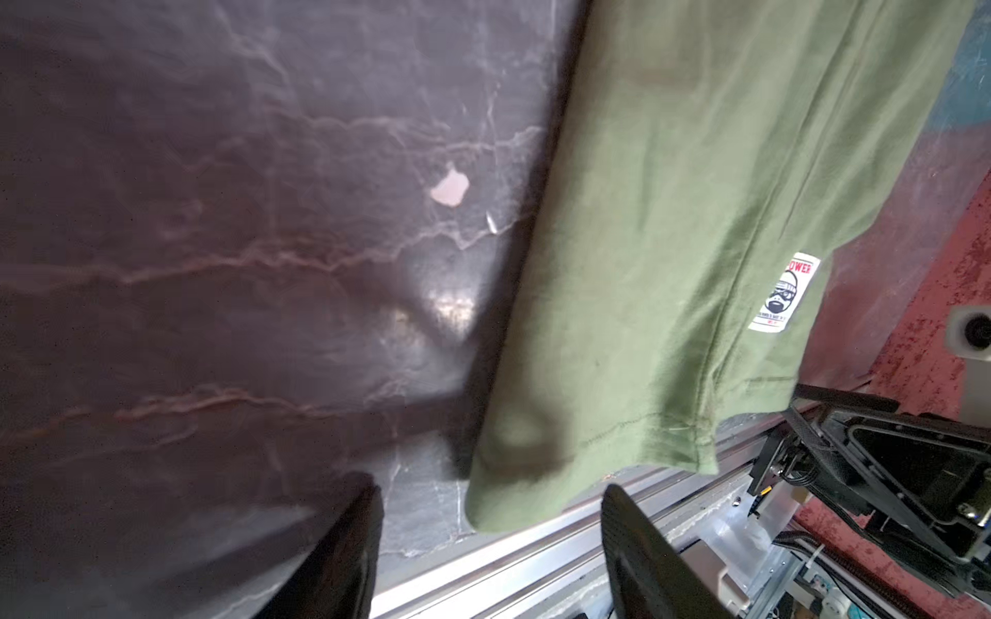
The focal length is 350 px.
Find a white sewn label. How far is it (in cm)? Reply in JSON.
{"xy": [779, 306], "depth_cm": 17.9}
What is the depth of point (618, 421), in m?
0.132
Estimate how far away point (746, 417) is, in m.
0.256
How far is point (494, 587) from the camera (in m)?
0.151
